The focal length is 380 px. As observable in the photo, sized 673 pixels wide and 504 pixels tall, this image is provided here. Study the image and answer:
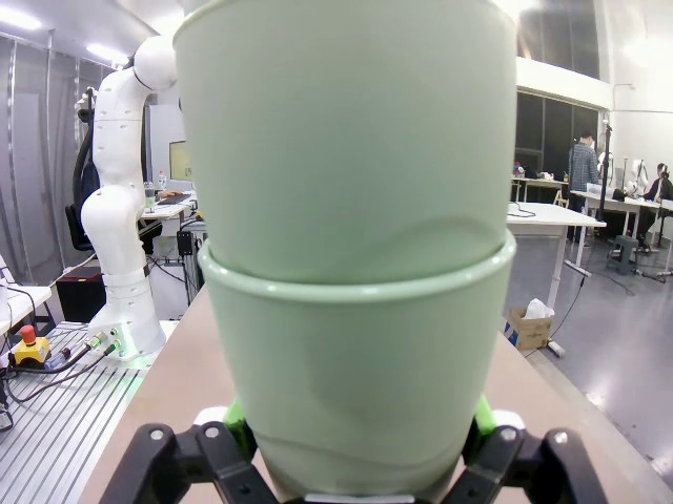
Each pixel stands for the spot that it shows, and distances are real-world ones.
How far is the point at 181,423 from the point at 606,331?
120.16 inches

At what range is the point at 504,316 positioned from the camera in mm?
2675

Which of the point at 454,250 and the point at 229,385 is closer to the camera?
the point at 454,250

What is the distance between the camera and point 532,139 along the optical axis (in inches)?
217.92

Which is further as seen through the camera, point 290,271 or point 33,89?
point 33,89

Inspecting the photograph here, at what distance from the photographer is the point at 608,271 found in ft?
12.149

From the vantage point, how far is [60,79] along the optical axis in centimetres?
287.5

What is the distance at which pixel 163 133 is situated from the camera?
3.069 meters

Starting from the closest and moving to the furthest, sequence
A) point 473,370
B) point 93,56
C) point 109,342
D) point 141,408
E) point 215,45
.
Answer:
point 215,45 → point 473,370 → point 141,408 → point 109,342 → point 93,56

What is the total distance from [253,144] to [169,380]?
0.545 metres

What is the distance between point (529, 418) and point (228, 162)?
498 millimetres

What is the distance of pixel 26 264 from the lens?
279.8 cm

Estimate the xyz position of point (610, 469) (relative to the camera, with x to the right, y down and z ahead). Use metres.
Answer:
(0.321, 0.234, 0.309)

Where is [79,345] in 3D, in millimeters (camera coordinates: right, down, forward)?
(-658, 200, 807)

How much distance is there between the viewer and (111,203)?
2.151 ft

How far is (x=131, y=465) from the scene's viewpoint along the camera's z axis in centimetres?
7.8

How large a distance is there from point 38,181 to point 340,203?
4.171 m

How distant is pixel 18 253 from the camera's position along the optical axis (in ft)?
8.724

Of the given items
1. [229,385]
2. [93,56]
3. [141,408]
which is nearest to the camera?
[141,408]

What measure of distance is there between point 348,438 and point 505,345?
60.8 cm

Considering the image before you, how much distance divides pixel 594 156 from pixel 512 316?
3084 millimetres

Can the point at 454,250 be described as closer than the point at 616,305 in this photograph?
Yes

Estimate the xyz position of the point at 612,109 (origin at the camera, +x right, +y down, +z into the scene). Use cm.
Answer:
(495.4, -283.7, 499.6)
